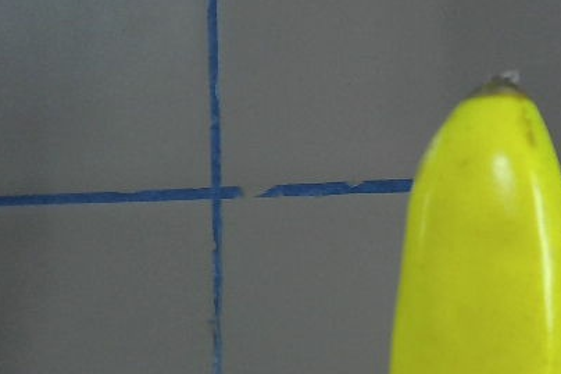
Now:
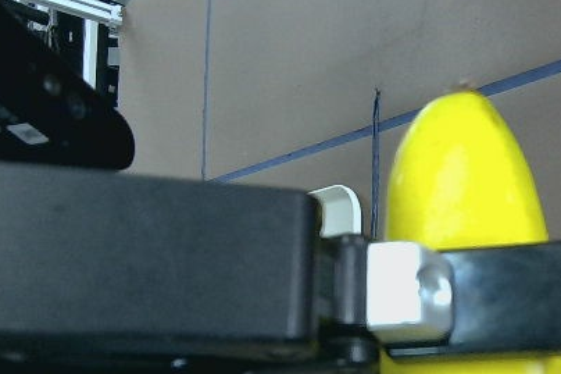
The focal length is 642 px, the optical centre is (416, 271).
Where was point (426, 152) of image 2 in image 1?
moved
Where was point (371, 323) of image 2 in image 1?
out of view
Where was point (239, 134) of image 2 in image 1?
out of view
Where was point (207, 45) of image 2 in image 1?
out of view
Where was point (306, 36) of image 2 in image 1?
out of view
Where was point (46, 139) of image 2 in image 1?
out of view
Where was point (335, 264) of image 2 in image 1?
moved
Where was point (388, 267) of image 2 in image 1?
out of view
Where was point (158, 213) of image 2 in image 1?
out of view
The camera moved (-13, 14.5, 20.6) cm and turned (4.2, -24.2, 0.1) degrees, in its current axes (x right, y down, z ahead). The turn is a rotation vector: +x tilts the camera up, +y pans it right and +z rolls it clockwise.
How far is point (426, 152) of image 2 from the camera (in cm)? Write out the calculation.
In image 1: it moved, so can't triangulate
Depth ≈ 13.5 cm
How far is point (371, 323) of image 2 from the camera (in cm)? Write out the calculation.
In image 1: out of view, so can't triangulate
Depth ≈ 9.6 cm
